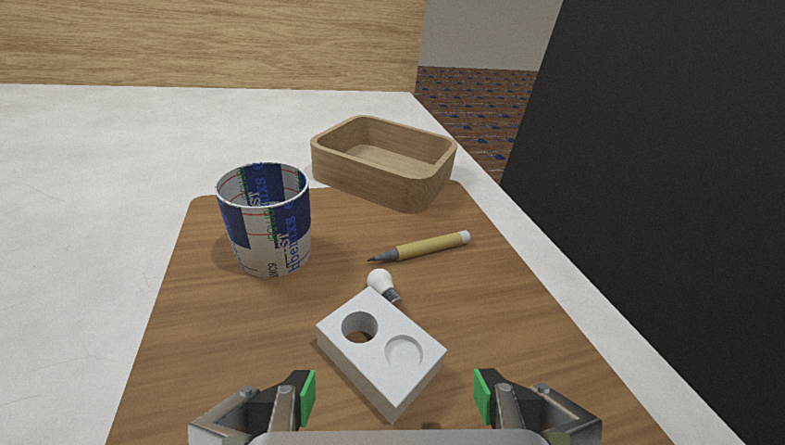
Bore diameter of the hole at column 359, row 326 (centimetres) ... 2.3
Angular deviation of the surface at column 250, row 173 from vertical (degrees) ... 0
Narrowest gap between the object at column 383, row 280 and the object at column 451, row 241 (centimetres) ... 1.7
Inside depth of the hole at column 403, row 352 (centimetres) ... 0.5
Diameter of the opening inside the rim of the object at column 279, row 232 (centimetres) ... 6.2
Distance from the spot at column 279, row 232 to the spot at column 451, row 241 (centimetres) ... 15.1
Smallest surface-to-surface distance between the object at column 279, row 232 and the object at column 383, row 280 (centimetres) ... 5.7
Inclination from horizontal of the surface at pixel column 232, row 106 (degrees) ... 0
